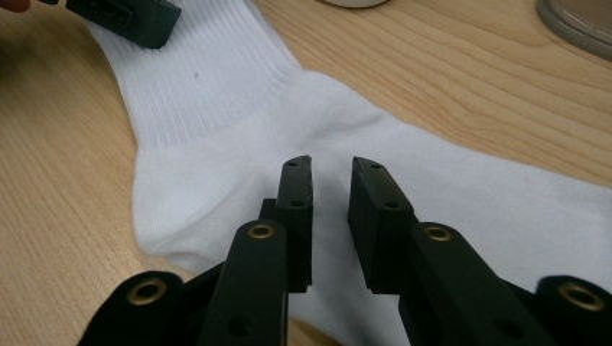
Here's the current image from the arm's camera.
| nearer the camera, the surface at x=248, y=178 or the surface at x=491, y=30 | The surface at x=248, y=178. |
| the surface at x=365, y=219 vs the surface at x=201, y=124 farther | The surface at x=201, y=124. |
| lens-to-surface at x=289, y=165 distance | 9 centimeters. |
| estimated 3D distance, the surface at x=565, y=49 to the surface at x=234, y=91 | 16 centimeters. |
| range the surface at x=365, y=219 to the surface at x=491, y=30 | 14 centimeters. |
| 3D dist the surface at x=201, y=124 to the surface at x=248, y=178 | 4 centimeters. |
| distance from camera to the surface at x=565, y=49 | 15 centimeters. |
